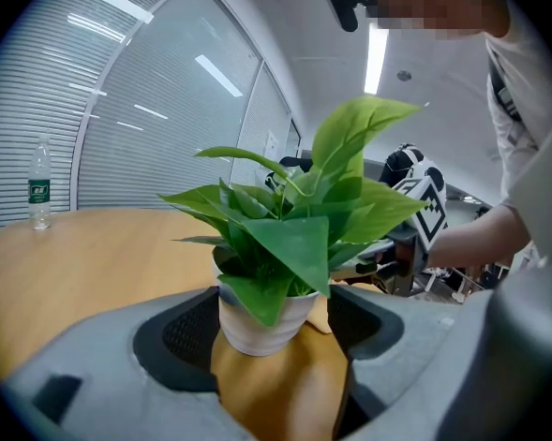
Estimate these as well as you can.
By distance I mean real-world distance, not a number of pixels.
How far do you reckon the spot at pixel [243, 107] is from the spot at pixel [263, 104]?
About 42.9 centimetres apart.

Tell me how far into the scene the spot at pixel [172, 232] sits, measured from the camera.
The depth is 37.2 centimetres.

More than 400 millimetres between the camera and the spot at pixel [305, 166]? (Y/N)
Y

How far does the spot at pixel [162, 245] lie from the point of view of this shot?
Approximately 28.7 centimetres.

